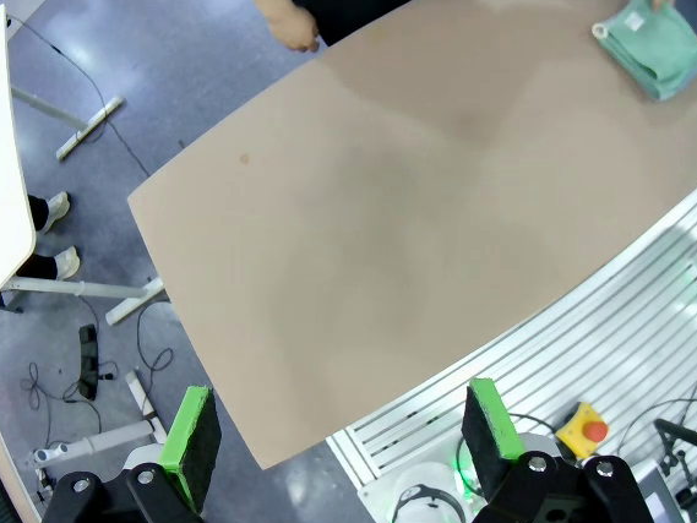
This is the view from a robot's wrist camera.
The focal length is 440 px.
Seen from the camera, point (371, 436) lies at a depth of 0.813 m.
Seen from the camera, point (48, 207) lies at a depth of 1.875 m.
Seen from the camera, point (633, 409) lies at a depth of 0.716 m.
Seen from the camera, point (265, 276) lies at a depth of 0.750 m.
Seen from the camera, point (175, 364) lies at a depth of 1.735 m.
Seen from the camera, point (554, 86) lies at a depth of 0.688 m.
